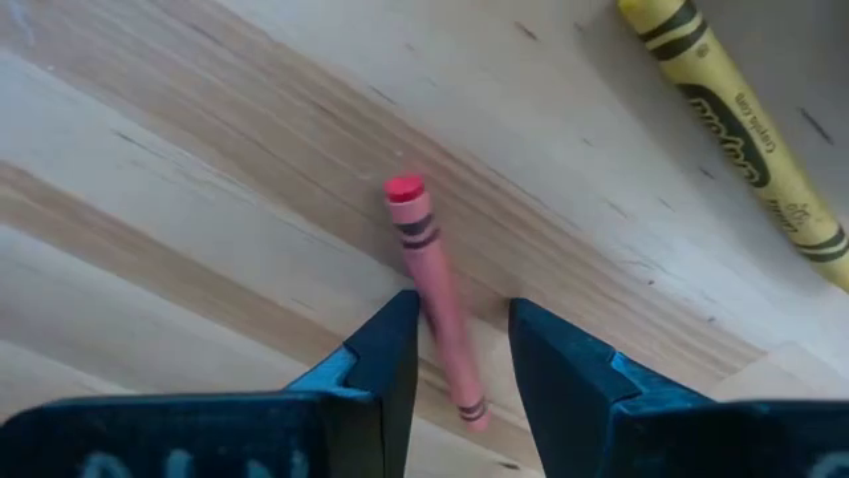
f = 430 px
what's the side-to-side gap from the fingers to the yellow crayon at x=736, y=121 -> Roughly 40 mm to the right for the yellow crayon at x=736, y=121.
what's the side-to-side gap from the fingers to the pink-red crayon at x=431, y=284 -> Roughly 11 mm to the left for the pink-red crayon at x=431, y=284.
